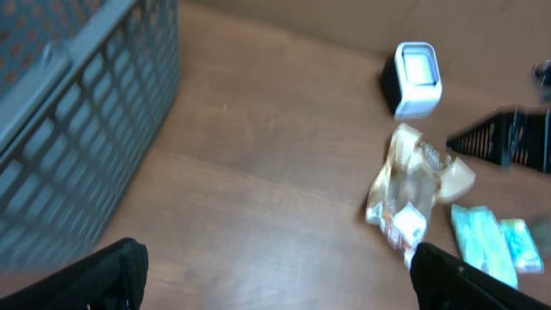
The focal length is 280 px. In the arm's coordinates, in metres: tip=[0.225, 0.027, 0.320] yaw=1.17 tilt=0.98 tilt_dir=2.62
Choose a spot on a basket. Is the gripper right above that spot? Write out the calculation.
Basket: pixel (87, 100)
Going straight down, the gripper lands at: (231, 297)
Gap right in the image ≈ -0.144 m
Gap up in the image ≈ 0.139 m
Image right, in the arm's axes = (cos(yaw), sin(yaw)) = (cos(1.17), sin(1.17)) = (0.390, 0.921)
Image up, in the arm's axes = (-sin(yaw), cos(yaw)) = (-0.921, 0.390)
Move = gap right × image right + gap up × image up = -0.144 × (0.390, 0.921) + 0.139 × (-0.921, 0.390) = (-0.184, -0.078) m
New position = tip + move = (0.225, 0.027) + (-0.184, -0.078) = (0.041, -0.051) m
Distance to move = √((-0.184)² + (-0.078)²) = 0.200 m
Lined up (within 0.02 m)? 0.200 ≥ 0.02, so no
